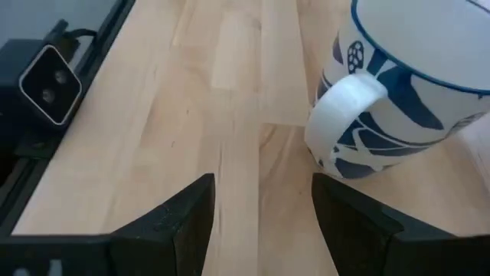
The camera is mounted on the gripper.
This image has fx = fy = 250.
the blue-and-white mug at (407, 69) approach depth from the jaw tips ... 0.010 m
fingertip-to-pale handle at (349, 98) distance ... 0.053 m
the blue-and-white mug at (407, 69) left/right of gripper ... right
fingers-to-blue-and-white mug at (407, 69) vertical offset, tool frame ... up: 0.047 m
